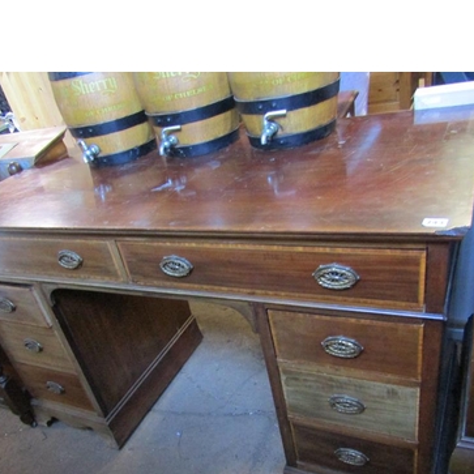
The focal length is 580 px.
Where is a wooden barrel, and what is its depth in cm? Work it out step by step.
Pixel: (286, 106)
Opposite edges: (237, 105), (336, 107)
Apparent size = √((336 - 237)² + (107 - 105)²) = 99 px
Actual size ≈ 24.1 cm
Distance = focal length × actual size / apparent size = 580 × 24.1 / 99 = 141.2 cm
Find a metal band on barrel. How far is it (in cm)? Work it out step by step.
Pixel: (289, 101)
Opposite edges: (238, 110), (338, 90)
Apparent size = √((338 - 238)² + (110 - 90)²) = 102 px
Actual size ≈ 24.6 cm
Distance = focal length × actual size / apparent size = 580 × 24.6 / 102 = 139.9 cm
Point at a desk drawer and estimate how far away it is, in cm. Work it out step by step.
Pixel: (282, 272)
Opposite edges: (126, 261), (423, 280)
Apparent size = √((423 - 126)² + (280 - 261)²) = 298 px
Actual size ≈ 63.8 cm
Distance = focal length × actual size / apparent size = 580 × 63.8 / 298 = 124.2 cm
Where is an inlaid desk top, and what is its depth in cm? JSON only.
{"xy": [260, 188], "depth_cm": 132.8}
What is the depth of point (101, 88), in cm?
154.8
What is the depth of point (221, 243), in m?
1.26
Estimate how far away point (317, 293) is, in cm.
124.2
